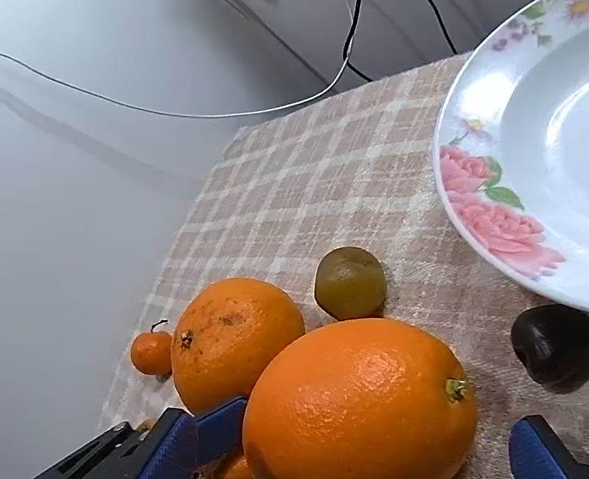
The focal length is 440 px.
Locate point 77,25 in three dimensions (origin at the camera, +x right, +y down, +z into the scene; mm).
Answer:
(-238, -237, 393)

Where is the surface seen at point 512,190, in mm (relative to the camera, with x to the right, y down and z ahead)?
(76, -19, 141)

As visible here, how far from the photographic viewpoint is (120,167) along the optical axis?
429 millimetres

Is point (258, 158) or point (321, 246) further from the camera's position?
point (258, 158)

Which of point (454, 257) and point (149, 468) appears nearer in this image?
point (149, 468)

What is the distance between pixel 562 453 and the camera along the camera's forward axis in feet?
0.236

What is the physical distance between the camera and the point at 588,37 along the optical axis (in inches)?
5.95

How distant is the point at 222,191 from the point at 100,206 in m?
0.127

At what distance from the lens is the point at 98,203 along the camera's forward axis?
1.359 ft

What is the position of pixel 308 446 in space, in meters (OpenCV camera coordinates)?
(0.003, 0.052, 0.101)

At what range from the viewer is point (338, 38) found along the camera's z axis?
494 millimetres

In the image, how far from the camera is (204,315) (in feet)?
0.638

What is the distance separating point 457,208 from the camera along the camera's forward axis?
0.457 feet

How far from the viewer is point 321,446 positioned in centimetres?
10.0

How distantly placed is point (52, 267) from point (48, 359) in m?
0.089

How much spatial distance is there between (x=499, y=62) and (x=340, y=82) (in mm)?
415

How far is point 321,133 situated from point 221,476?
24.9cm

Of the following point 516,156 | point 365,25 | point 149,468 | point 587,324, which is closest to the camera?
point 149,468

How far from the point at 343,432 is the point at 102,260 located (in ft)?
1.241

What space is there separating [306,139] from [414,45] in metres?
0.217

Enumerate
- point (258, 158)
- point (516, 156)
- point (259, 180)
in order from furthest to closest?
1. point (258, 158)
2. point (259, 180)
3. point (516, 156)

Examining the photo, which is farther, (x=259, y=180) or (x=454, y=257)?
(x=259, y=180)

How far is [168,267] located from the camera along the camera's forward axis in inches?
16.59
